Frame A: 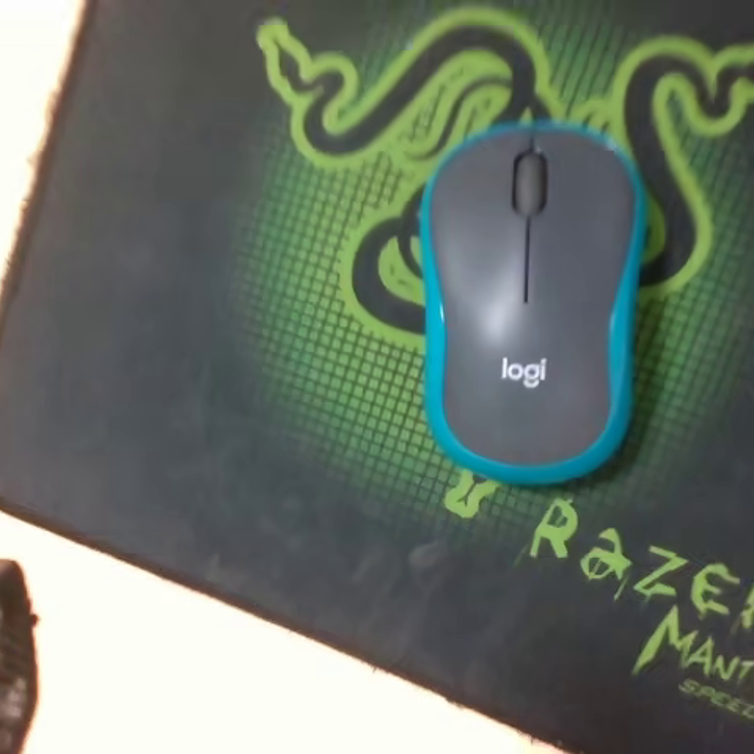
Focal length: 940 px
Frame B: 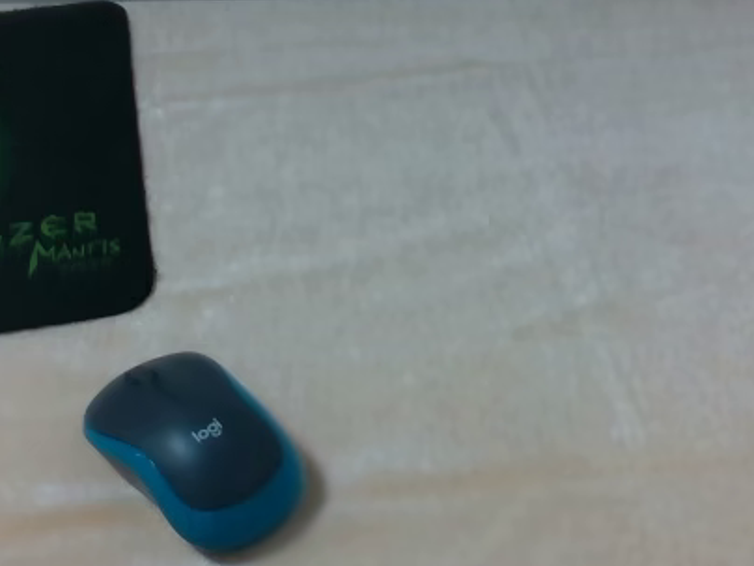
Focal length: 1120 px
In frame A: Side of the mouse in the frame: right.
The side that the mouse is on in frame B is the left.
